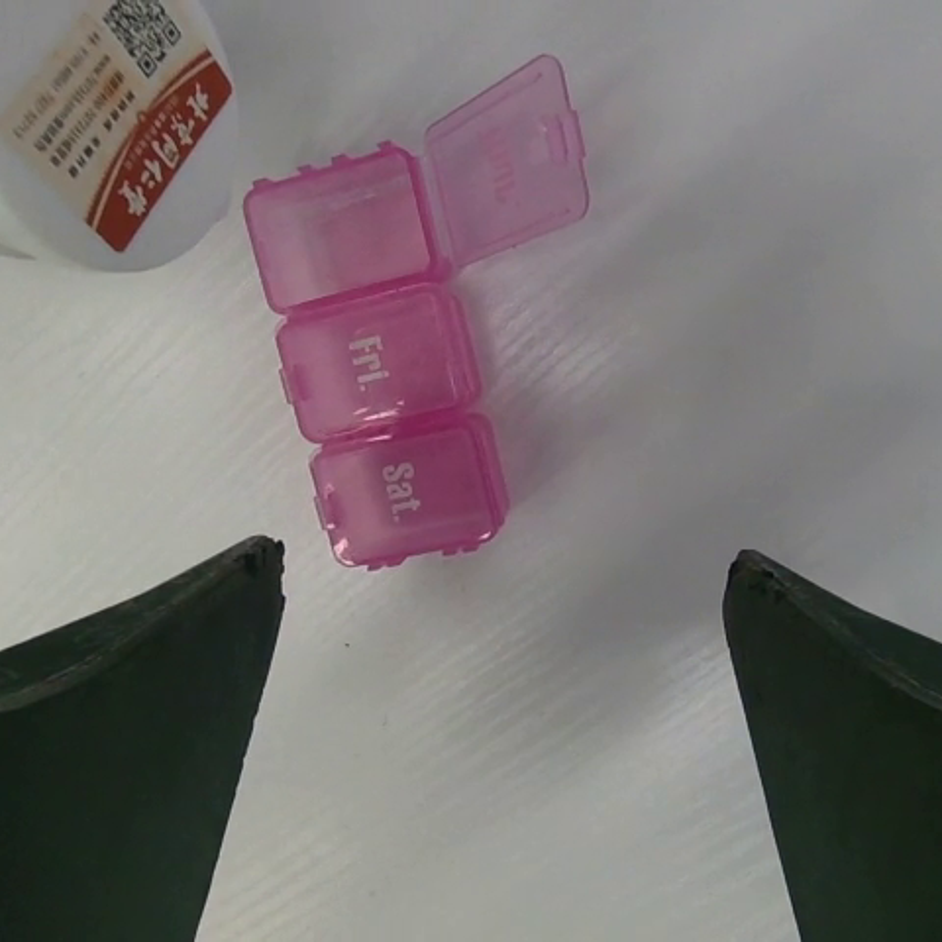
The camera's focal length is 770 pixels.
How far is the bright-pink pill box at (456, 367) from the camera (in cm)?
15.7
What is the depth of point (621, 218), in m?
0.170
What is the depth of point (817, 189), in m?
0.163
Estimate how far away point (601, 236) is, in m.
0.171
